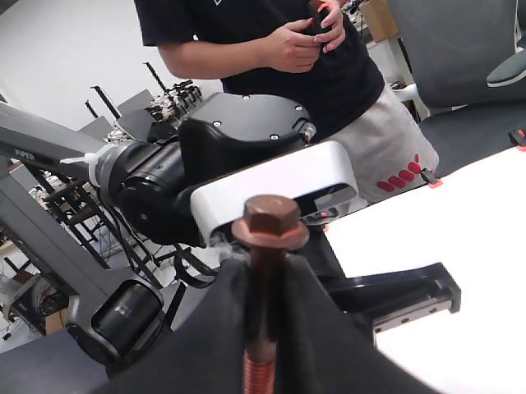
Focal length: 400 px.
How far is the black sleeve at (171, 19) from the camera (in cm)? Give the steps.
Real size ≈ 10.3 cm
Opposite edges: (141, 23), (190, 17)
Size in pixels = √((190 − 141)² + (23 − 17)²) = 49 px
Distance = focal length × real size / size in pixels = 400 × 10.3 / 49 = 84.1 cm
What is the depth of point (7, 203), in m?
0.475
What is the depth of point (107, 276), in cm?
51.1
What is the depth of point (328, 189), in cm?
17.1
